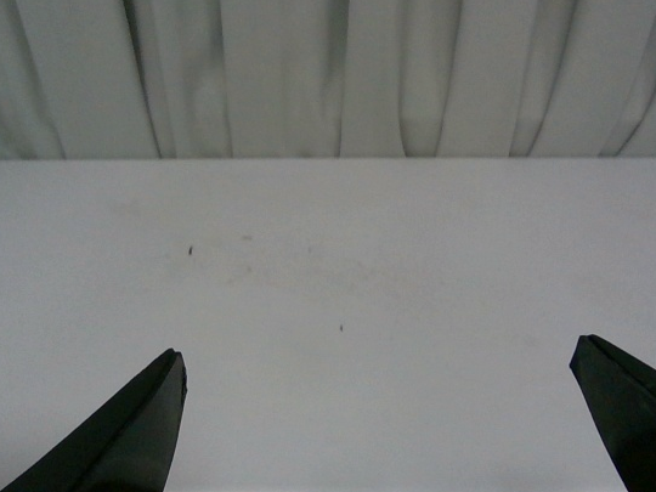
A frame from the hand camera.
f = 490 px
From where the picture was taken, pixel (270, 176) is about 645 mm away.
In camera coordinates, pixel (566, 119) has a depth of 625 mm.
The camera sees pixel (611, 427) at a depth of 90 mm.
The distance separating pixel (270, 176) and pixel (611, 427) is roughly 584 mm.
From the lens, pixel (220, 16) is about 558 mm away.
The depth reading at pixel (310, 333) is 414 mm.
